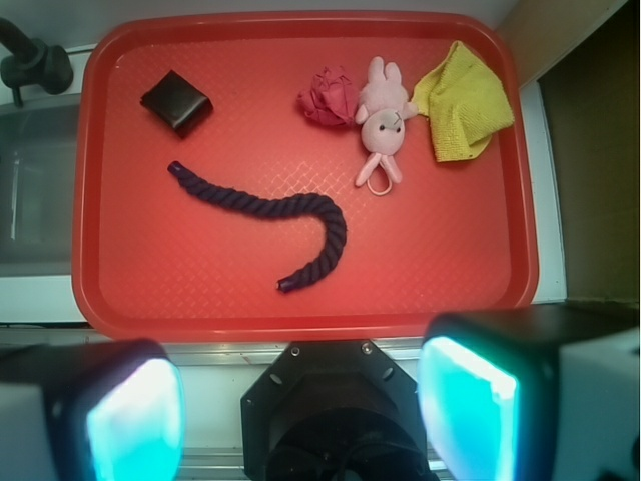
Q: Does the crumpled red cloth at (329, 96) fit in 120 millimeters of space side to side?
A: yes
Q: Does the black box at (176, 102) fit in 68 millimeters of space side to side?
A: yes
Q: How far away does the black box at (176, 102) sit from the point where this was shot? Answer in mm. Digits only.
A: 283
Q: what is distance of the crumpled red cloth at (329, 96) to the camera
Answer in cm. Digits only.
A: 27.0
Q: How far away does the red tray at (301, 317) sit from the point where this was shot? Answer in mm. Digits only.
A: 286
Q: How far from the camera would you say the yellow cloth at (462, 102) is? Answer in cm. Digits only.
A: 27.6
